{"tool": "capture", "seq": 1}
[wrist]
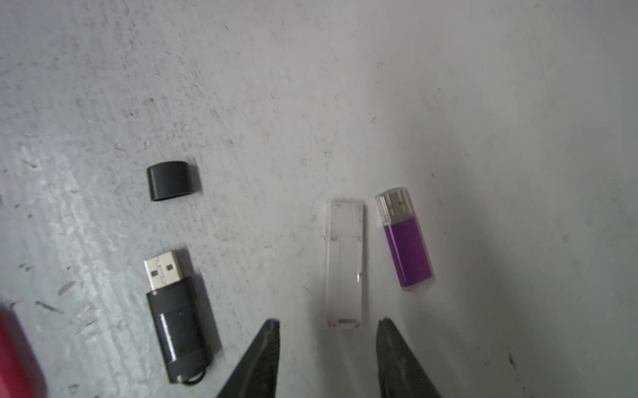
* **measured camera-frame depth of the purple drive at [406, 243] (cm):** 13.6
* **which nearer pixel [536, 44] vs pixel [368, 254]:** pixel [368, 254]
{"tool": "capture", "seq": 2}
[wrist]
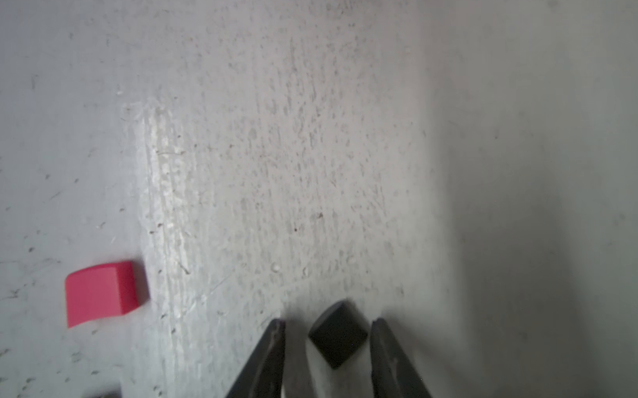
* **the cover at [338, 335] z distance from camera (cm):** 9.8
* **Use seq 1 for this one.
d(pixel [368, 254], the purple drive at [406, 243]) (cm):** 2.0
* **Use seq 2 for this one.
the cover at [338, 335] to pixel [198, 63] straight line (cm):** 11.2
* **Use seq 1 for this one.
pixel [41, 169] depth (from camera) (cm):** 11.8
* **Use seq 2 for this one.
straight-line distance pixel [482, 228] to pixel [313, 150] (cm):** 7.3
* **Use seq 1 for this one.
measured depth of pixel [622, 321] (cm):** 16.7
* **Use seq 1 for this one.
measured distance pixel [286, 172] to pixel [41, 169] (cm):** 10.5
